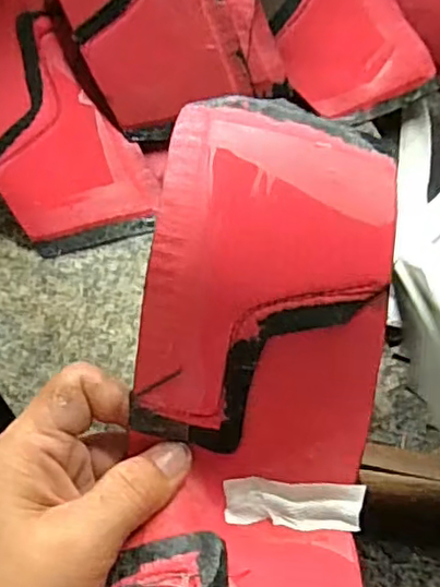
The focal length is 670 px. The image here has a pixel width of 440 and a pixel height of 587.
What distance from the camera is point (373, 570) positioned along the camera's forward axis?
0.309 m

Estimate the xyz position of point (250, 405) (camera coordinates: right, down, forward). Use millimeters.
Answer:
(11, 40, 239)

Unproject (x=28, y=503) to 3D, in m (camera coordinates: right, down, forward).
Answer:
(-0.064, 0.071, 0.216)

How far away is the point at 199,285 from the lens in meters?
0.225

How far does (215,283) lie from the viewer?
22.4cm

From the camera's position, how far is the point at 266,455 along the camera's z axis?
0.246 meters

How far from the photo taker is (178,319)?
8.99 inches

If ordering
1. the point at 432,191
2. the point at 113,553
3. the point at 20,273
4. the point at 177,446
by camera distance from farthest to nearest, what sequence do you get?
1. the point at 432,191
2. the point at 20,273
3. the point at 177,446
4. the point at 113,553

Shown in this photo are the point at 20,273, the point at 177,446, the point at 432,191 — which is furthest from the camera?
the point at 432,191

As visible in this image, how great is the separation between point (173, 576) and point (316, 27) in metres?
0.325

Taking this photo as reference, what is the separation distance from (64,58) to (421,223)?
8.57 inches

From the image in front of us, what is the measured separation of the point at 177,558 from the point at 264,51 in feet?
0.955

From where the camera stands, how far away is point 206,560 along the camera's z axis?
0.718 ft

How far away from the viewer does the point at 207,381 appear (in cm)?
23.5

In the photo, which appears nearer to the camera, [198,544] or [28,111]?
[198,544]

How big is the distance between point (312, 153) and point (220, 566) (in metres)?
0.141

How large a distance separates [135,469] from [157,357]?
40mm

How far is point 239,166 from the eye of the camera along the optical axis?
0.753 feet

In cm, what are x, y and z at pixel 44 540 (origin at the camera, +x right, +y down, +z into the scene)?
(-5.7, 8.0, 20.8)

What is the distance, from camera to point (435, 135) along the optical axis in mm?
434

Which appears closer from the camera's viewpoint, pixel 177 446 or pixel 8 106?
pixel 177 446

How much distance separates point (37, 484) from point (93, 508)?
0.021 metres

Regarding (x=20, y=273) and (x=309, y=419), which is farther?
(x=20, y=273)
